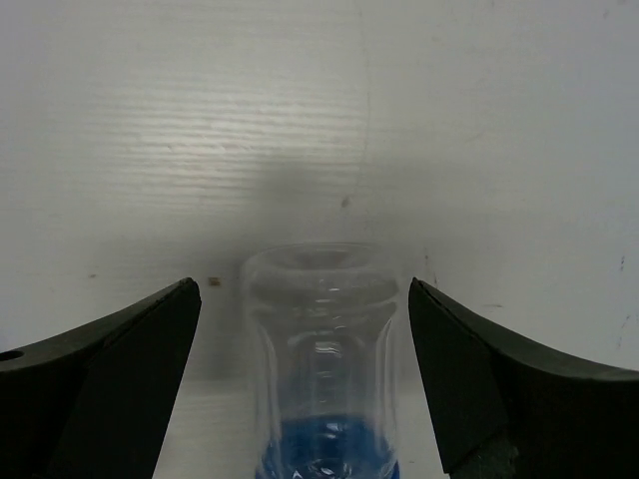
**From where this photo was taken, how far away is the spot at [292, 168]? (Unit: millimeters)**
Maybe 187 millimeters.

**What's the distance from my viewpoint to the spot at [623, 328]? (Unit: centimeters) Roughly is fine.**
About 22 centimeters from the camera.

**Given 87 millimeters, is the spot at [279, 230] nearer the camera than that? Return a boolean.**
False

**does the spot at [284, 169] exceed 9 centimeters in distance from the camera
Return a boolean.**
True

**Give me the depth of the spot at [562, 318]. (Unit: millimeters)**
Somewhere near 216 millimeters.

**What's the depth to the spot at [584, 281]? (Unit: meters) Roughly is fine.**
0.21 meters from the camera.

